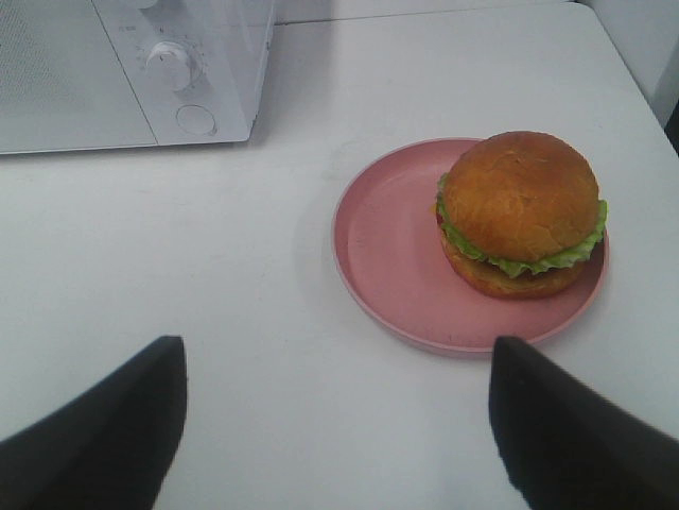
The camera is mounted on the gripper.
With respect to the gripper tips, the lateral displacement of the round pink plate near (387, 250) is 0.047 m right.
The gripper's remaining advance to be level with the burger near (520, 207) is 0.218 m.
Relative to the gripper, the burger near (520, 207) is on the right.
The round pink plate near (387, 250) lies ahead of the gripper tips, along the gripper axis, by 0.303 m.
